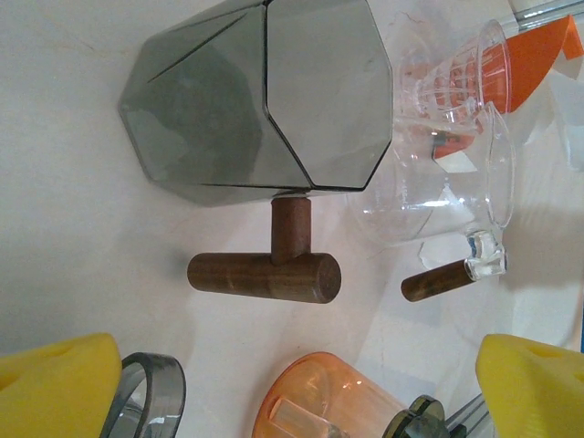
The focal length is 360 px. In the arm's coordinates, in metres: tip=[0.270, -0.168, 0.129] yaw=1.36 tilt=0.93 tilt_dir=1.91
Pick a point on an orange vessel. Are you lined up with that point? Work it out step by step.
Orange vessel: pixel (319, 401)
Spot straight below the gripper: (118, 292)
Offset right in the picture ≈ 0.151 m
Offset up in the picture ≈ -0.113 m
Picture right, in the arm's axes = (cos(yaw), sin(yaw)) = (cos(1.36), sin(1.36)) = (0.209, 0.978)
Picture up, in the arm's axes = (-sin(yaw), cos(yaw)) = (-0.978, 0.209)
Move = offset right · picture right + offset up · picture up = 0.151 · (0.209, 0.978) + (-0.113) · (-0.978, 0.209) = (0.142, 0.124) m
Goal = tip + move = (0.270, -0.168) + (0.142, 0.124) = (0.412, -0.044) m
Distance to move = √(0.142² + 0.124²) = 0.189 m
Lined up (within 0.02 m)? 0.189 ≥ 0.02, so no
